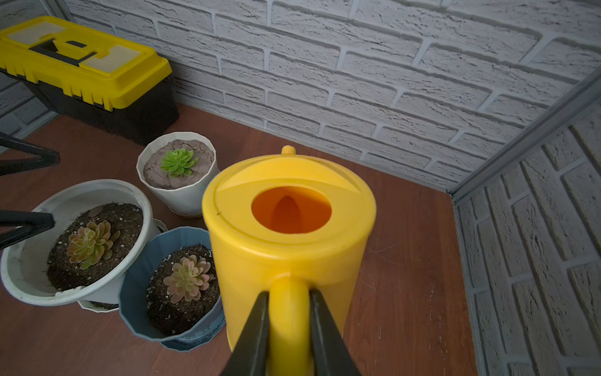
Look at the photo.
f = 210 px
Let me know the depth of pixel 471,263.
Roughly 0.50 m from the viewpoint.
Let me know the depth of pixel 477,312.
Roughly 0.45 m from the viewpoint.
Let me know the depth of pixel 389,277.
Roughly 0.44 m from the viewpoint.
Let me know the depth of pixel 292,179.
Roughly 0.12 m from the viewpoint.
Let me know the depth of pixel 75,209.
Roughly 0.34 m from the viewpoint.
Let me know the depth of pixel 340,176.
Roughly 0.12 m from the viewpoint.
